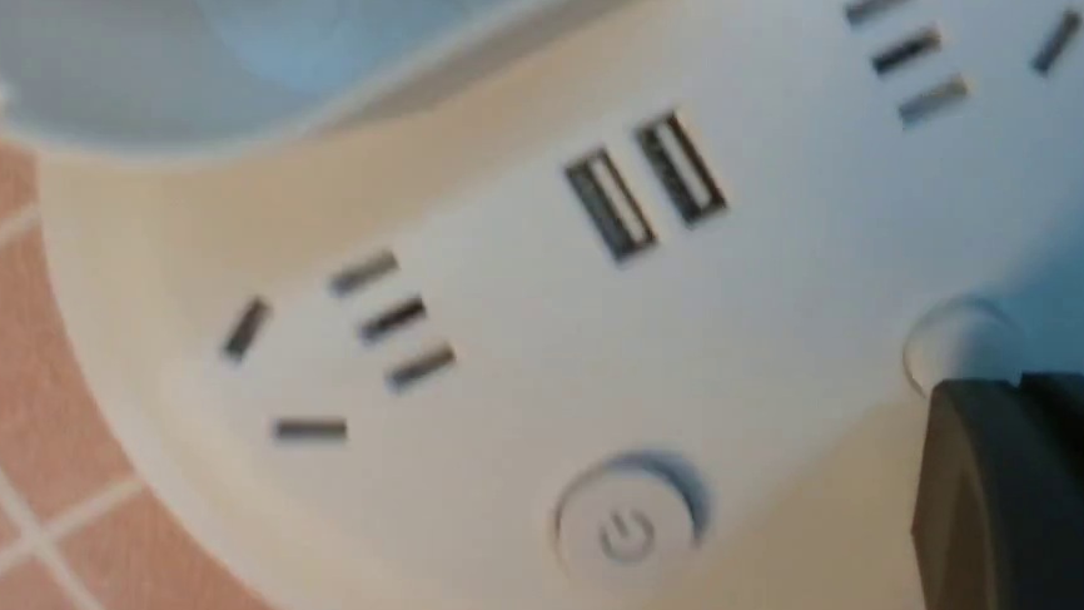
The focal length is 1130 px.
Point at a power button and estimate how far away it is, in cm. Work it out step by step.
Location: (628, 529)
Edges: (557, 526), (696, 526)
Size in the image = 696 - 557 = 139 px
Real size ≈ 1.5 cm
Distance = focal length × real size / size in the image = 1130 × 1.5 / 139 = 12.2 cm
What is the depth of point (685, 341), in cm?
11.9
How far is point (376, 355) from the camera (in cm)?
11.9
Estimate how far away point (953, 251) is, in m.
0.12
